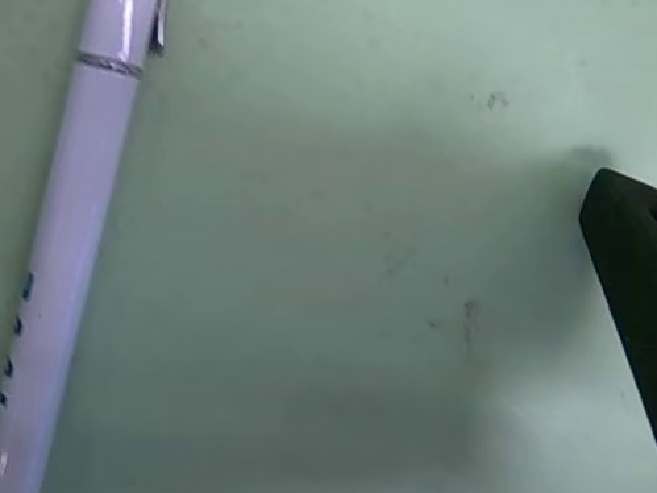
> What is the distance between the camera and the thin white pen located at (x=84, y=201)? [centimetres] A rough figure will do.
11 centimeters
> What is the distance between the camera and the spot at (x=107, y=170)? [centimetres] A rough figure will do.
11 centimeters
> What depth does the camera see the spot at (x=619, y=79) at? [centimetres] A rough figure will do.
12 centimeters
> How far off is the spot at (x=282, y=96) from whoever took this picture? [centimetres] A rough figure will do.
12 centimeters
